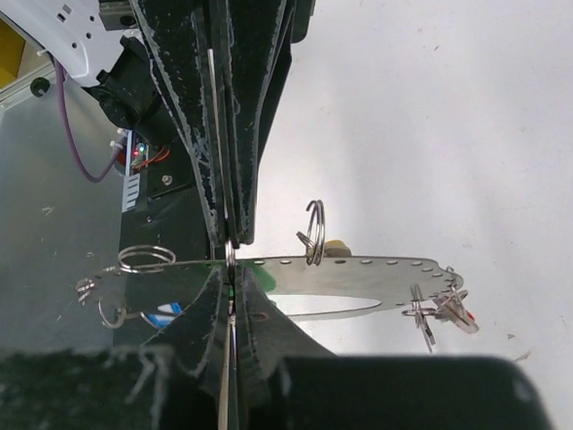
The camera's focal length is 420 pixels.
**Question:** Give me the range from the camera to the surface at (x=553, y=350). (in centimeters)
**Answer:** 32.4 cm

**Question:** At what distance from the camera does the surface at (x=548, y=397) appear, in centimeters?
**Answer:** 31.3 cm

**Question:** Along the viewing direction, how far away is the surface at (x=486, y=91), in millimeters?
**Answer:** 433 mm

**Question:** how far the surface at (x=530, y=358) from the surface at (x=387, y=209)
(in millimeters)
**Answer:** 164 mm

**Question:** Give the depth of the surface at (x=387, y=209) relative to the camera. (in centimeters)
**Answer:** 41.5 cm

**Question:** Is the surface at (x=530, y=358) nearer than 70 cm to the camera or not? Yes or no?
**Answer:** Yes

